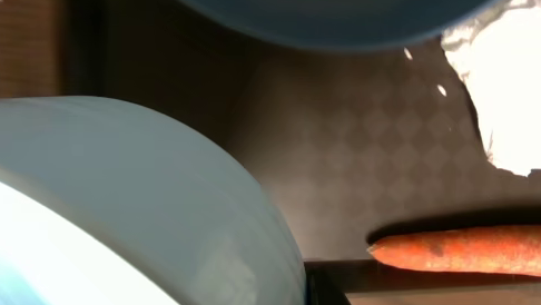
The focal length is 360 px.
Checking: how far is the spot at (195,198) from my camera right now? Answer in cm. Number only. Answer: 7.3
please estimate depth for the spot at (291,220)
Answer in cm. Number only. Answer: 18.8
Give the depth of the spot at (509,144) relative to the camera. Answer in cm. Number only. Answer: 16.4
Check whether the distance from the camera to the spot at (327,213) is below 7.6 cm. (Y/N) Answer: N
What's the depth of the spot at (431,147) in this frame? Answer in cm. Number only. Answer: 18.6
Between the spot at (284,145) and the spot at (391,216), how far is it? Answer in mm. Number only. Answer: 71
